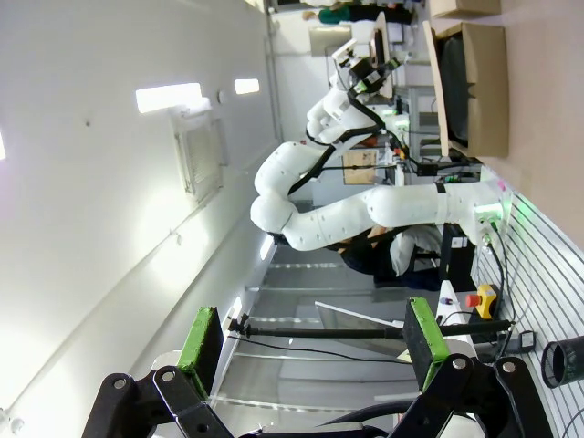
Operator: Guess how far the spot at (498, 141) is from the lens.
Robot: 50.2 cm
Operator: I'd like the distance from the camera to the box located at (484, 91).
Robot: 47.0 cm
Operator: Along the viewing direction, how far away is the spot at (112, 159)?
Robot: 195.1 cm
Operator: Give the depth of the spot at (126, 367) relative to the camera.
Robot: 194.7 cm
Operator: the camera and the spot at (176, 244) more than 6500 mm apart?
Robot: No
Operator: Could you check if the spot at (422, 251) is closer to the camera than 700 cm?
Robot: Yes
